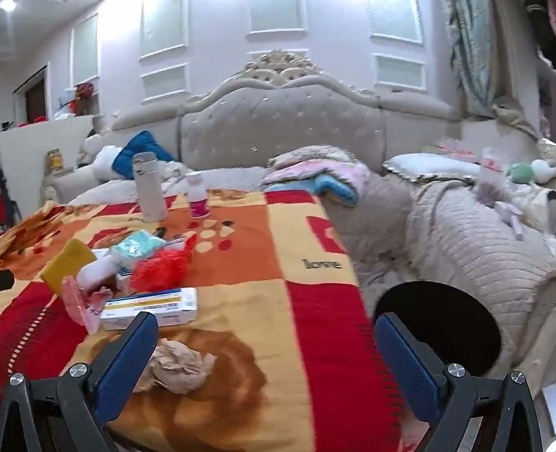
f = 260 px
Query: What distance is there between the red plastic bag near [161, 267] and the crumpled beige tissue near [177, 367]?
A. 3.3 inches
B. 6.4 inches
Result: B. 6.4 inches
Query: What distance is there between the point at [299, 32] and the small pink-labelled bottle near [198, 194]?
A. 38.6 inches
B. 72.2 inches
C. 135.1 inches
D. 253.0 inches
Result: B. 72.2 inches
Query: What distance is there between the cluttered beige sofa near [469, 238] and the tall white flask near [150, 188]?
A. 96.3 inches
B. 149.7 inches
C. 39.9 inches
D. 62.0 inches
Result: C. 39.9 inches
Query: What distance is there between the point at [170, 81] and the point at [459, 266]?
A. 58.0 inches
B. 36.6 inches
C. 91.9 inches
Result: C. 91.9 inches
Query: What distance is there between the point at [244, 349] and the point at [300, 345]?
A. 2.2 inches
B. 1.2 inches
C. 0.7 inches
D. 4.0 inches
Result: A. 2.2 inches
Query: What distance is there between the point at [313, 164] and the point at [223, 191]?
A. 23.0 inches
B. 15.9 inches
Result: A. 23.0 inches
